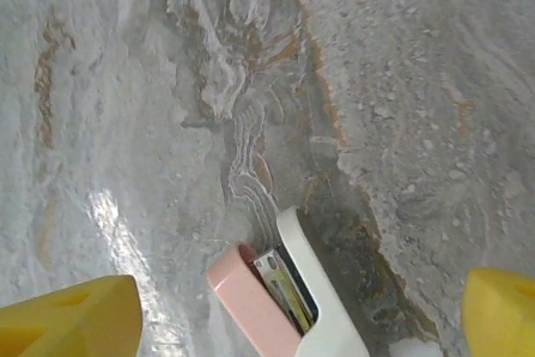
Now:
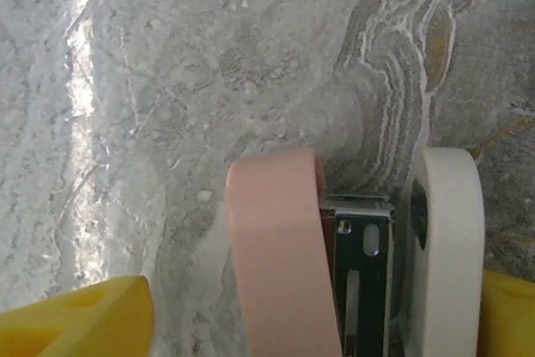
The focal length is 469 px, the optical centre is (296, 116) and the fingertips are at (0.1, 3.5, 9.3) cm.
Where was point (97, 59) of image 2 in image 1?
[126, 260]
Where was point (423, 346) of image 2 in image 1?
[311, 295]
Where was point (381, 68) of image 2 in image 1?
[244, 194]
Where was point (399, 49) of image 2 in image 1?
[247, 182]
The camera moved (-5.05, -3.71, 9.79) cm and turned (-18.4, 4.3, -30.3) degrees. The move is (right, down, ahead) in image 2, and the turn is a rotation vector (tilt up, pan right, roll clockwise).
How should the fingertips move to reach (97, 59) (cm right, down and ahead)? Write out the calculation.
In image 1: (126, 260)
Lens distortion: small
With the camera's turn undone = (126, 260) rotated by (18.4, -4.3, 30.3) degrees = (77, -1)
Parallax in y = -1 - 59 = -60 px
Pixels from centre = -1 - 116 = -117 px
Depth = (focal length * move down - pixels from centre * move ahead) / parallax = (469 * (-3.71) - (-117) * 9.79) / (-60) = (-1739.99 - (-1145.43)) / (-60) = -594.56 / (-60) = 9.9 cm
Right of the camera = (x - centre x) * depth / focal length = (97 - 296) * 9.9 / 469 = -4.2 cm
Down from the camera = (y - centre y) * depth / focal length = (59 - 116) * 9.9 / 469 = -1.2 cm
Offset = (right, down, depth) - fingertips = (-4.2, -1.2, 9.9) - (0.1, 3.5, 9.3) = (-4.3, -4.7, 0.6) cm
Between the fingers? no
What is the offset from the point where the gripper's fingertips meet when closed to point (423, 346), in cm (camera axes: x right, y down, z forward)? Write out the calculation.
In image 1: (311, 295)
Lens distortion: small
With the camera's turn undone = (311, 295) rotated by (18.4, -4.3, 30.3) degrees = (228, 119)
Parallax in y = 119 - 346 = -227 px
Pixels from centre = 119 - 116 = 3 px
Depth = (focal length * move down - pixels from centre * move ahead) / parallax = (469 * (-3.71) - 3 * 9.79) / (-227) = (-1739.99 - 29.37) / (-227) = -1769.36 / (-227) = 7.8 cm
Right of the camera = (x - centre x) * depth / focal length = (423 - 296) * 7.8 / 469 = 2.1 cm
Down from the camera = (y - centre y) * depth / focal length = (346 - 116) * 7.8 / 469 = 3.8 cm
Offset = (right, down, depth) - fingertips = (2.1, 3.8, 7.8) - (0.1, 3.5, 9.3) = (2.0, 0.3, -1.5) cm
Between the fingers? maybe
